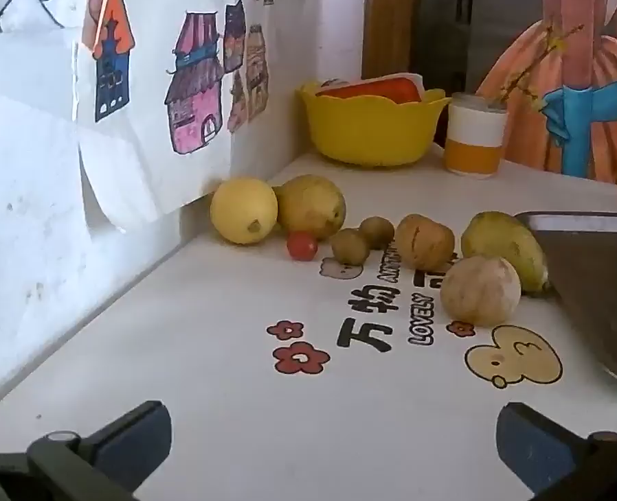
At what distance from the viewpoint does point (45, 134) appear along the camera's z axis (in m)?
0.248

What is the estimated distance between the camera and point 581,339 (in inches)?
11.76

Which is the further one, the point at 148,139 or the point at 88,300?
the point at 148,139

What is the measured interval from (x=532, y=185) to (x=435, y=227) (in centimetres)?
34.9

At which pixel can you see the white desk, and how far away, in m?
(260, 446), 0.215 m

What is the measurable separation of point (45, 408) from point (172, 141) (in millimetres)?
222

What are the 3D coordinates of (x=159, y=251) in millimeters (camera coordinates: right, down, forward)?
(-117, 0, 388)

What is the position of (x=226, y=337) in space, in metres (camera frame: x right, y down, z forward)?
(-0.048, 0.051, 0.294)

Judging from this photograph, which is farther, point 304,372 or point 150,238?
point 150,238

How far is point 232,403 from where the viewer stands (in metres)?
0.240

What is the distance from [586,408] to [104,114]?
0.330 meters

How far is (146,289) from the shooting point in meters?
0.341

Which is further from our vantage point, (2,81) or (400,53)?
(400,53)

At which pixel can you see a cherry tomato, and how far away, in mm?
(302, 245), 393 mm

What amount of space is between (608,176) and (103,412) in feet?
3.712

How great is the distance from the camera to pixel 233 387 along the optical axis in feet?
0.826

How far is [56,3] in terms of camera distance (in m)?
0.231

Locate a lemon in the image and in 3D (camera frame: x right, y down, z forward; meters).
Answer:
(244, 211), at (-0.051, -0.031, 0.399)

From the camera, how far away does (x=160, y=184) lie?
356 mm

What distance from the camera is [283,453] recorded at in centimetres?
21.0
